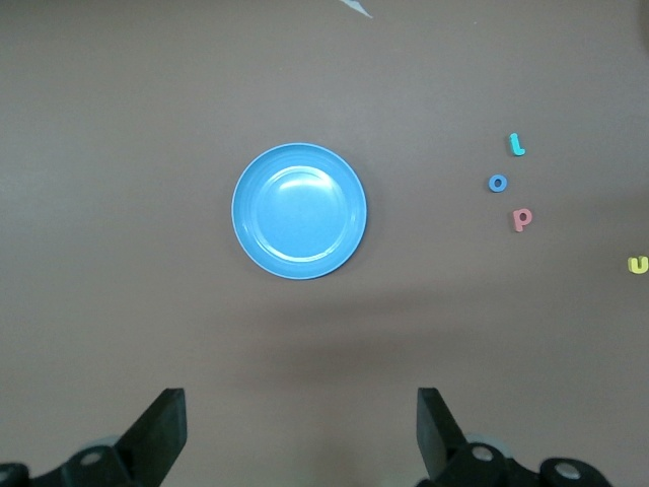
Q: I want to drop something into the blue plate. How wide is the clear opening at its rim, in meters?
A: 0.185
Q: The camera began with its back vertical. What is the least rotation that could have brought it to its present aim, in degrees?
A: 83
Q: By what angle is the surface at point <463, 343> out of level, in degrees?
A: 0
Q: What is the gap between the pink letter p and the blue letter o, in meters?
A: 0.035
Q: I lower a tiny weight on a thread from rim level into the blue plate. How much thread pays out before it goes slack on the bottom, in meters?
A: 0.015
